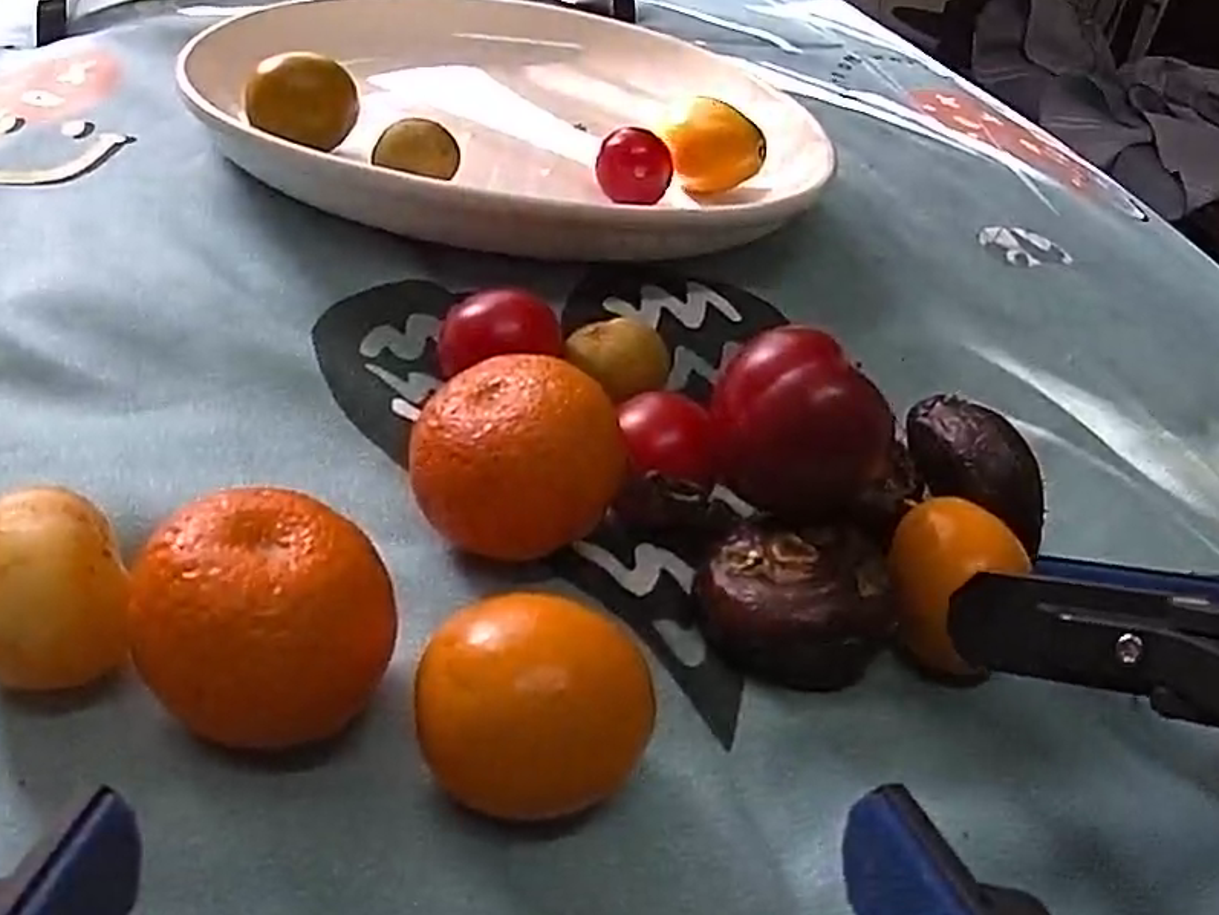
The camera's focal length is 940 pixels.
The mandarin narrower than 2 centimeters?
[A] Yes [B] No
B
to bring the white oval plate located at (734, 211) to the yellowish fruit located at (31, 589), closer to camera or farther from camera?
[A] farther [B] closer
B
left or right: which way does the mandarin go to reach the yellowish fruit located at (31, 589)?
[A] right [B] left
B
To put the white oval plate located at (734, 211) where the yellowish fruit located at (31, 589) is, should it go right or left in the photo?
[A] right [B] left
B
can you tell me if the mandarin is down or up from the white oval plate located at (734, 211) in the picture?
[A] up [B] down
B
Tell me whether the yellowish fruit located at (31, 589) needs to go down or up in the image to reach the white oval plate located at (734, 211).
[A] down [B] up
B
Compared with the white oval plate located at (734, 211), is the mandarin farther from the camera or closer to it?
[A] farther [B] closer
B
